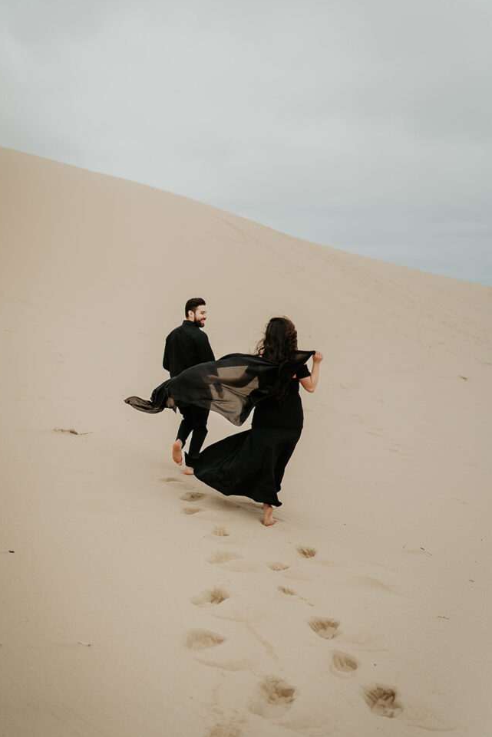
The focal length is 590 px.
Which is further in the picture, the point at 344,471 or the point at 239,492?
the point at 344,471

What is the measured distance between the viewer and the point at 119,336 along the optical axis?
1139 centimetres

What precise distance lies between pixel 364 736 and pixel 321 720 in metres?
0.16

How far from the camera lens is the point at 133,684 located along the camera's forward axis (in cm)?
222

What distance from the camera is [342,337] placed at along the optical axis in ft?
48.7

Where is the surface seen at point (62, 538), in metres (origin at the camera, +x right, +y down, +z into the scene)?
(-1.01, 0.93, 3.25)

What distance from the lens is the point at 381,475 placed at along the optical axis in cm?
617

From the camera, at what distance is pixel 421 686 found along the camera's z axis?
2.49m

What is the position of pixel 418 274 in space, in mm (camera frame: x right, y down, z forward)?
(7250, -3969, 24970)

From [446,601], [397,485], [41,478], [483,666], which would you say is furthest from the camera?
[397,485]

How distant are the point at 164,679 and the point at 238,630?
1.59ft

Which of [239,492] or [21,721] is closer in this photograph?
[21,721]

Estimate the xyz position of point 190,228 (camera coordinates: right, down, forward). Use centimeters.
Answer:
(-182, -463, 1950)

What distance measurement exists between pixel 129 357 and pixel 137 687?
8276 millimetres

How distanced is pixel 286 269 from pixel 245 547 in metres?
16.0

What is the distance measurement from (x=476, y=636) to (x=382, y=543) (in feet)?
3.80

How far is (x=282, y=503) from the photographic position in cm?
488

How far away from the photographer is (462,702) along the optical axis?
96.1 inches

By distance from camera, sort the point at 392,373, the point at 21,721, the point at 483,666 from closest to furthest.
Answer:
the point at 21,721 → the point at 483,666 → the point at 392,373

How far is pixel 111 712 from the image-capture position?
2.06 metres

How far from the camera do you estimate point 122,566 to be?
3069mm

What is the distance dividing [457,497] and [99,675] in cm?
427

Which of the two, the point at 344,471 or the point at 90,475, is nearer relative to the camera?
the point at 90,475
